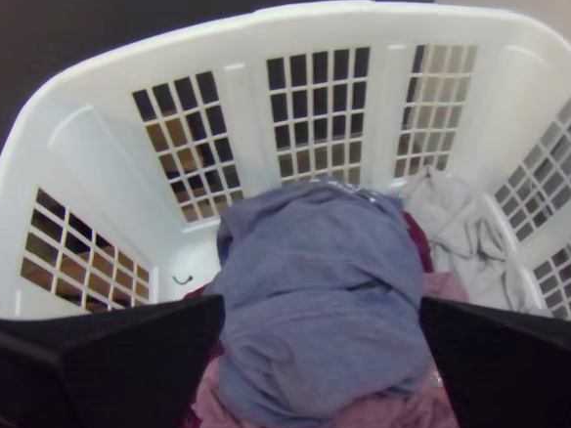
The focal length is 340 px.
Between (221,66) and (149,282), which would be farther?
(149,282)

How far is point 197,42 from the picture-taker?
23.8cm

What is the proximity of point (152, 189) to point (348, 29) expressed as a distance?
25.8cm

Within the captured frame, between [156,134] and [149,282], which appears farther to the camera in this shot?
[149,282]

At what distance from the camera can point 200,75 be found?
271mm

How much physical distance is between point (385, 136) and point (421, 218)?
0.115 metres

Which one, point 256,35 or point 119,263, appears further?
point 119,263

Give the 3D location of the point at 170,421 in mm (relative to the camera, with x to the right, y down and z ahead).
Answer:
(-32, 54, 73)

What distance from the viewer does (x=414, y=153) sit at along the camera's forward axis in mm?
402

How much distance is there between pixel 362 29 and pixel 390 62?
4.9 centimetres

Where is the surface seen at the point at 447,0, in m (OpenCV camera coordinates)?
(0.411, -0.574, 0.687)

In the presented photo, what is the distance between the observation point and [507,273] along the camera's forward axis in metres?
0.354

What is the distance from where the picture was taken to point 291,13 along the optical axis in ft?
0.775

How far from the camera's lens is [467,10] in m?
0.252

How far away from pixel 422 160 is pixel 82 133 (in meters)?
0.394

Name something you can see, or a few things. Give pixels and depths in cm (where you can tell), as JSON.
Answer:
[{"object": "bunched blue-grey cloth", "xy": [320, 281]}, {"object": "light grey cloth", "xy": [461, 233], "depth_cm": 38.7}, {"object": "dark red cloth", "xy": [419, 242]}]

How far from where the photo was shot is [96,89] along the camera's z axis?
0.806ft

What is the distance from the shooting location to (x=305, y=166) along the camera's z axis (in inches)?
15.26
